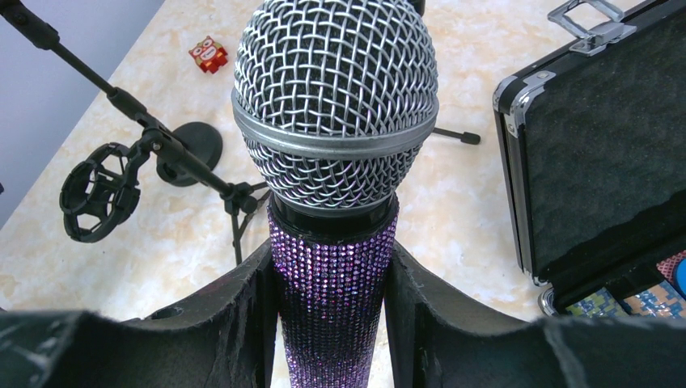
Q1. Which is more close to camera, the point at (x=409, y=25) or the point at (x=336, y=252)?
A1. The point at (x=409, y=25).

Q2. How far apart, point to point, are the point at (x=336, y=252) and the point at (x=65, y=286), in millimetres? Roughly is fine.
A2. About 601 millimetres.

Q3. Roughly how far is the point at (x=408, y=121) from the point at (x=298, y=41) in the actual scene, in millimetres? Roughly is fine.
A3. About 27 millimetres.

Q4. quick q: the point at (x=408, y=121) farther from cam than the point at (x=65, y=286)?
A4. No.

